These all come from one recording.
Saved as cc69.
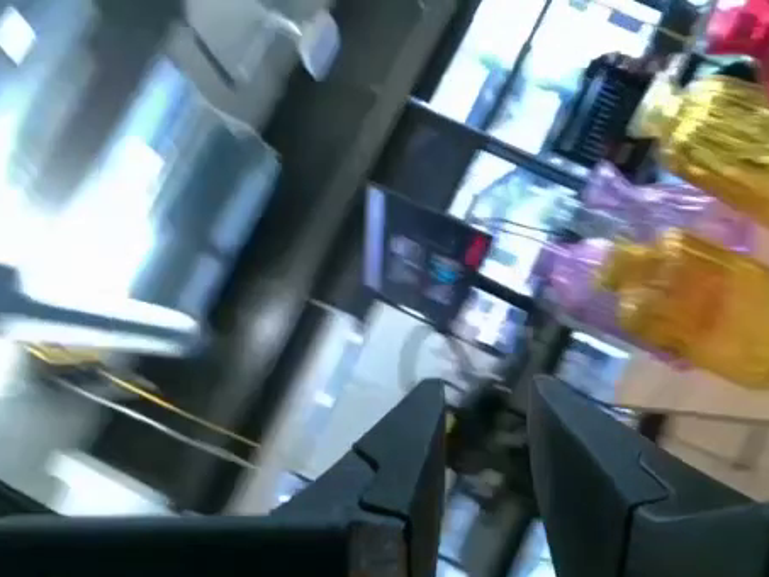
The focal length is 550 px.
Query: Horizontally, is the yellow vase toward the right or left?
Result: Right.
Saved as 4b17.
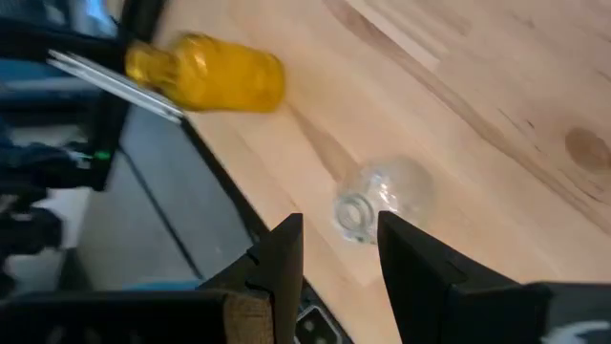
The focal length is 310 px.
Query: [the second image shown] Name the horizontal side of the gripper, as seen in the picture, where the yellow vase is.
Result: Left.
